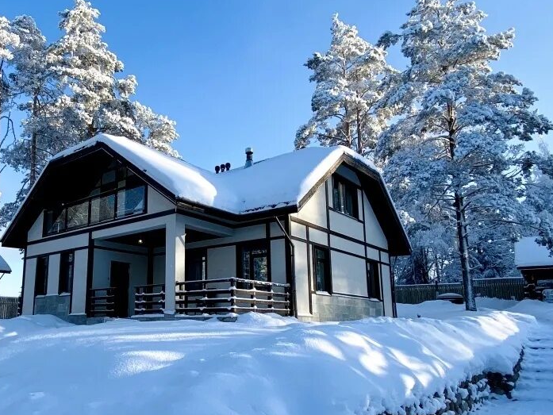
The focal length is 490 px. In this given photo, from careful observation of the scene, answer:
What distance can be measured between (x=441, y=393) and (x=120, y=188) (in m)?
12.4

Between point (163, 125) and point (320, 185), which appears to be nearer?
point (320, 185)

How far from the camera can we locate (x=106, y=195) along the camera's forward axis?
55.8 feet

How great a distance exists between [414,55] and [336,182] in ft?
31.6

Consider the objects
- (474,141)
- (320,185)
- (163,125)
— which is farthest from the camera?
(163,125)

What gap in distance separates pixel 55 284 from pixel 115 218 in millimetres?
4185

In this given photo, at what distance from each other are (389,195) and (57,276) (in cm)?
1361

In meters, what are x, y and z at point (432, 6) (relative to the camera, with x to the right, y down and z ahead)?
(7.14, -9.49, 25.25)

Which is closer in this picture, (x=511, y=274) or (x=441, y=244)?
(x=441, y=244)

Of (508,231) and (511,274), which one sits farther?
(511,274)

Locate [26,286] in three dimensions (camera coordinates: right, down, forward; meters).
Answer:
(-10.39, 3.25, 18.61)

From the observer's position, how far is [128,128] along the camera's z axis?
2530 cm

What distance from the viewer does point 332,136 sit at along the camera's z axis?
98.2ft

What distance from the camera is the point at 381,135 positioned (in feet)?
89.3

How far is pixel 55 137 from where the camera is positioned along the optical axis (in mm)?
23885

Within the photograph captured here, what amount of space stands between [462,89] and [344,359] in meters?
18.4

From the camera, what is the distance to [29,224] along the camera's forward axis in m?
19.3

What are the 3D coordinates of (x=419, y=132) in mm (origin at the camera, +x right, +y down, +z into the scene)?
(6324, -3419, 24047)

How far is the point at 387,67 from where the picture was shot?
30565 mm

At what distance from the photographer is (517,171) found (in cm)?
2273

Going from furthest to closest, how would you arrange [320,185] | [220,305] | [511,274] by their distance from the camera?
[511,274]
[320,185]
[220,305]

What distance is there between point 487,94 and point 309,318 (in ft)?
46.3

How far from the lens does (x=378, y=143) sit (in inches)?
1036
